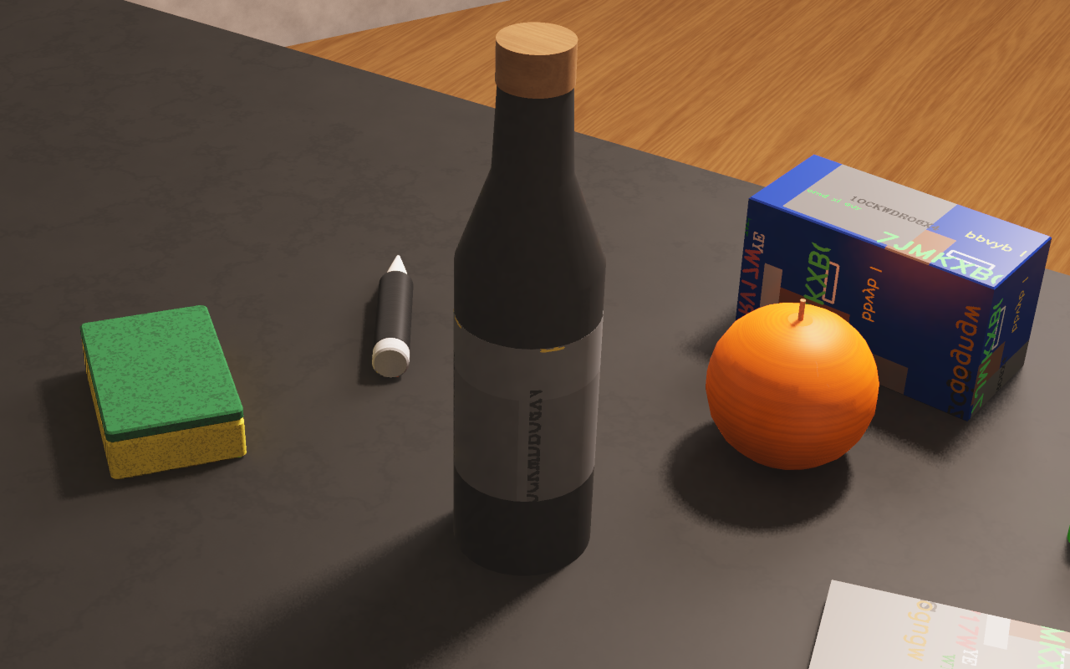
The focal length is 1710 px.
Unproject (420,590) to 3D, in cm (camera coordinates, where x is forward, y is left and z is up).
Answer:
(71.3, 4.8, -10.7)

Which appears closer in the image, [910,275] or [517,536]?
[517,536]

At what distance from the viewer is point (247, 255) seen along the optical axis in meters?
0.938

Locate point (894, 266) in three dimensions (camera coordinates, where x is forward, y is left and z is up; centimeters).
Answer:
(81.3, -17.1, 3.2)

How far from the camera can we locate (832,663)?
0.669m

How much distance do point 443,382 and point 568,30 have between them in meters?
0.259

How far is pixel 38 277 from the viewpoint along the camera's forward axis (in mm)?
913

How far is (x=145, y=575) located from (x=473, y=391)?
0.163m

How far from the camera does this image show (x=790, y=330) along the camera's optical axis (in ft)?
2.483

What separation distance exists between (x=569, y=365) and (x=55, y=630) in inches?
9.19

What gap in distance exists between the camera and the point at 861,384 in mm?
755

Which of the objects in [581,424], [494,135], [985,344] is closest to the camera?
[494,135]

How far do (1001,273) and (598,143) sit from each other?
336 millimetres

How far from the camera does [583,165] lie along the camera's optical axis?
1.039 m

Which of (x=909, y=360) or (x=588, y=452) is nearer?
(x=588, y=452)

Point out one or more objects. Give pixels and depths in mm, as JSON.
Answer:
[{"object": "bottle", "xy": [527, 324], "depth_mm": 653}, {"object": "marker", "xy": [393, 322], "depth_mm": 852}]

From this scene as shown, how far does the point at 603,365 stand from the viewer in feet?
2.812

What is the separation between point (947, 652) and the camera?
0.676m
